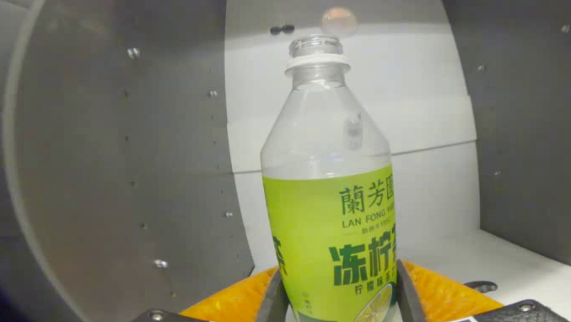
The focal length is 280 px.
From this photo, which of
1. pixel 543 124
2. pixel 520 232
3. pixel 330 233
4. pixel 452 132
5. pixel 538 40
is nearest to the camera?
pixel 330 233

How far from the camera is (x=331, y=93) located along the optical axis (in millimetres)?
108

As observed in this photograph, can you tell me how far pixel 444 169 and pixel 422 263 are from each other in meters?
0.15

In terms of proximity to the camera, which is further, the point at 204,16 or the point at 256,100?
the point at 256,100

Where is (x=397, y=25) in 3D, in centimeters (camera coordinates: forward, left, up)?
(32.1, -15.8, 22.2)

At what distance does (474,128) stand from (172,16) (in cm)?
40.5

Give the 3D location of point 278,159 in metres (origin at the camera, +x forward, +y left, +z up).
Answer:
(0.107, 0.003, 0.001)

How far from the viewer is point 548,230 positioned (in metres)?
0.17

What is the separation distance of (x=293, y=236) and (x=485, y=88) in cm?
33.1

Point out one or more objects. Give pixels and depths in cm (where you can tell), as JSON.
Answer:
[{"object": "clear bottle", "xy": [331, 214]}, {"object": "cabinet", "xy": [536, 273], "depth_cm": 16.3}, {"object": "white back panel", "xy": [351, 2], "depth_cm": 32.8}]

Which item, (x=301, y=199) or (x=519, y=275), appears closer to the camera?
(x=301, y=199)

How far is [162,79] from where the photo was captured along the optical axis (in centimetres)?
19.2

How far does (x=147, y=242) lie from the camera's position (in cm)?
15.2

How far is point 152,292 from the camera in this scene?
13.8cm

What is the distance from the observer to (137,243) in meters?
0.14

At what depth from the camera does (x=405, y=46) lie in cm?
32.2

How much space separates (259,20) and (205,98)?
0.567 ft

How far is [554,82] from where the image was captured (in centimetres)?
14.2
